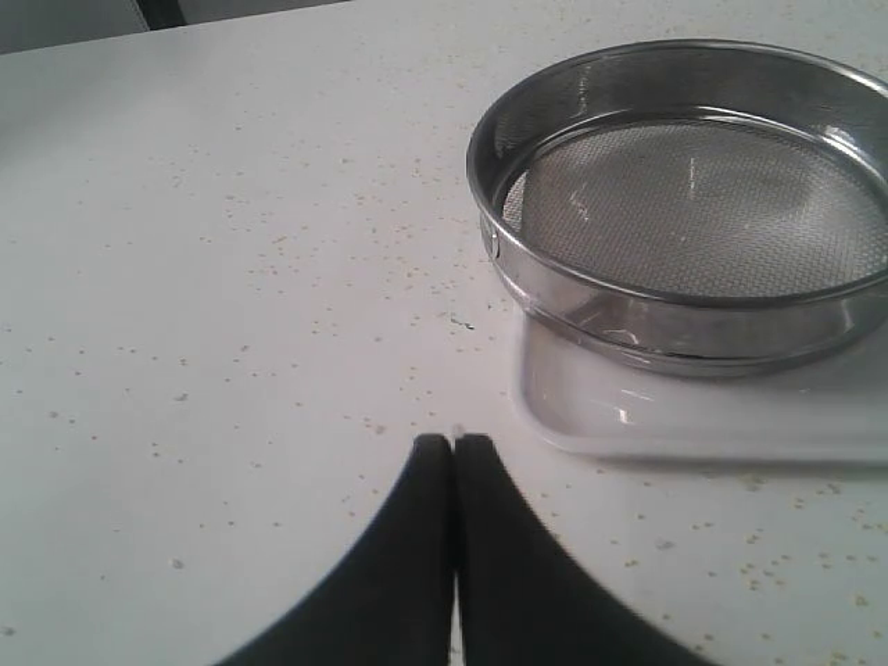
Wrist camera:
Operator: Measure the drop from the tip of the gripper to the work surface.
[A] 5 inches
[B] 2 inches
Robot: [A]
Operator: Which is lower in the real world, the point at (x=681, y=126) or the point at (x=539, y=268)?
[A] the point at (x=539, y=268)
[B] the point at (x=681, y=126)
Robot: [B]
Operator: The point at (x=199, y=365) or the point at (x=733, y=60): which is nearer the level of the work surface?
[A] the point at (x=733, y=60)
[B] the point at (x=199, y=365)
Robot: [B]
